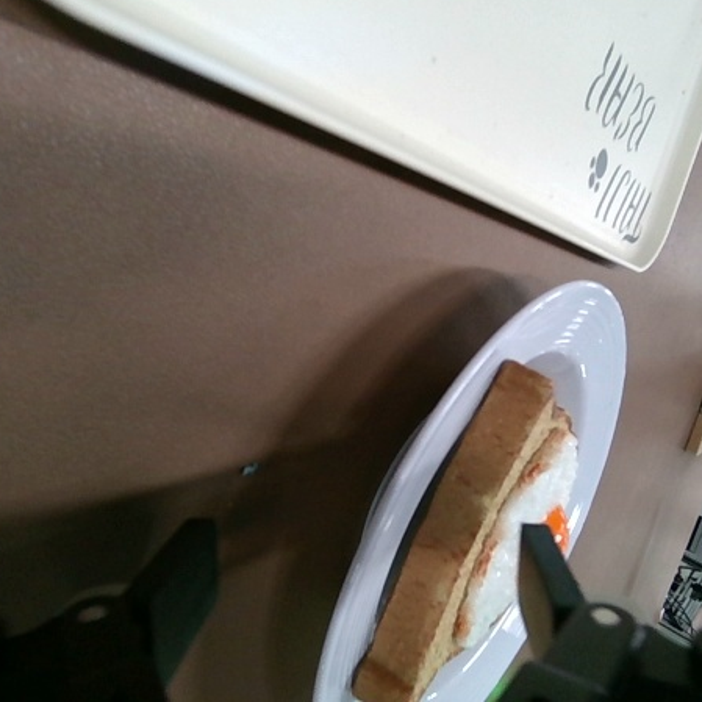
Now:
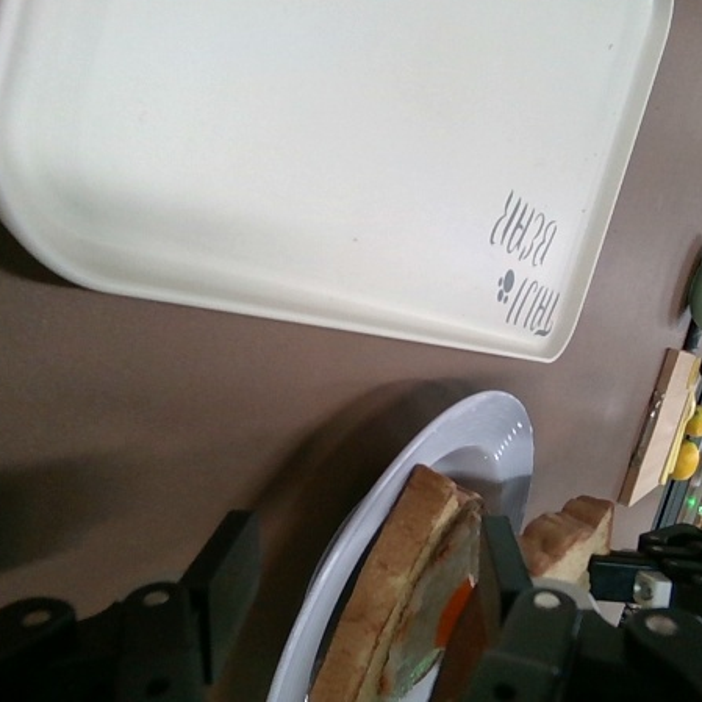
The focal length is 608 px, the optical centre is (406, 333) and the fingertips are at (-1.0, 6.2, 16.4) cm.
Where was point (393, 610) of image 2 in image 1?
[476, 536]
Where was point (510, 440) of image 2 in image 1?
[602, 347]
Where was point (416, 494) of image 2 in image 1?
[506, 396]
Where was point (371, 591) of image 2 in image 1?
[450, 513]
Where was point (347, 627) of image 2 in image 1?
[421, 555]
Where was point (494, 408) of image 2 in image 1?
[591, 304]
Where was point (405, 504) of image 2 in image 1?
[492, 407]
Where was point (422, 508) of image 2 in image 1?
[514, 412]
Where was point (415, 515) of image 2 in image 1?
[504, 420]
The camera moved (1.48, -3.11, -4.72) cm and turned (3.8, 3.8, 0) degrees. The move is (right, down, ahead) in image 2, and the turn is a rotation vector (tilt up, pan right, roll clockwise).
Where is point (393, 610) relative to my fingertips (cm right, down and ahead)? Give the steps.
In image 1: (476, 536)
Lens distortion: small
Corrected for the turn = (476, 536) rotated by (-3.8, -3.8, 0) degrees = (437, 581)
Shift in x = 437 - 393 = 44 px
Pixels from centre = 437 - 406 = 31 px
Depth = (focal length · move right - pixels from centre · move ahead) / shift = (608 · 1.48 - 31 · (-4.72)) / 44 = (899.84 - (-146.32)) / 44 = 1046.16 / 44 = 23.8 cm
Right of the camera = (x - centre x) · depth / focal length = (393 - 406) · 23.8 / 608 = -0.5 cm
Down from the camera = (y - centre y) · depth / focal length = (610 - 333) · 23.8 / 608 = 10.8 cm
Offset = (right, down, depth) - fingertips = (-0.5, 10.8, 23.8) - (-1.0, 6.2, 16.4) = (0.5, 4.6, 7.4) cm
Would the fingertips close on that exact spot? no
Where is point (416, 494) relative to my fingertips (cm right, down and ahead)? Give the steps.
In image 1: (506, 396)
Lens distortion: small
Corrected for the turn = (506, 396) rotated by (-3.8, -3.8, 0) degrees = (466, 436)
Shift in y = 436 - 494 = -58 px
Pixels from centre = 436 - 333 = 103 px
Depth = (focal length · move down - pixels from centre · move ahead) / shift = (608 · (-3.11) - 103 · (-4.72)) / (-58) = (-1890.88 - (-486.16)) / (-58) = -1404.72 / (-58) = 24.2 cm
Right of the camera = (x - centre x) · depth / focal length = (416 - 406) · 24.2 / 608 = 0.4 cm
Down from the camera = (y - centre y) · depth / focal length = (494 - 333) · 24.2 / 608 = 6.4 cm
Offset = (right, down, depth) - fingertips = (0.4, 6.4, 24.2) - (-1.0, 6.2, 16.4) = (1.4, 0.2, 7.8) cm
Would the fingertips close on that exact spot? no
